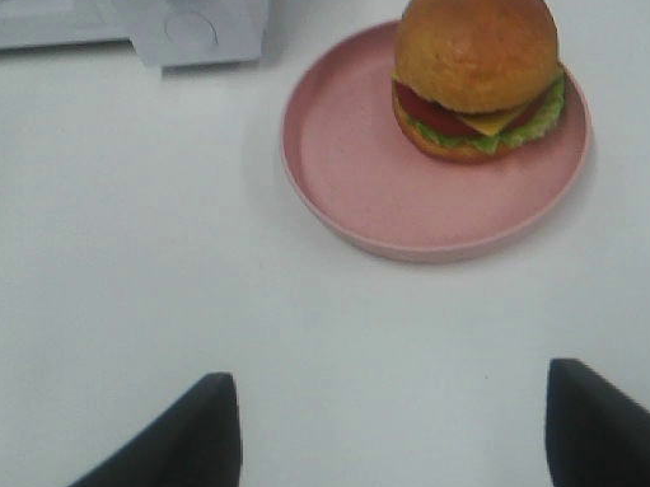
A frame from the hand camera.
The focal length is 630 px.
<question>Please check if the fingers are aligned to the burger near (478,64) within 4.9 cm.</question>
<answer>no</answer>
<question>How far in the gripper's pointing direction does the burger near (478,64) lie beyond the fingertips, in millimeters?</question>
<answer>About 289 mm, forward only.</answer>
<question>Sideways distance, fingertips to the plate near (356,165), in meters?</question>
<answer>Should be 0.011 m to the left.</answer>
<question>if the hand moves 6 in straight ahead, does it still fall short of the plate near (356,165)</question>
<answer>yes</answer>
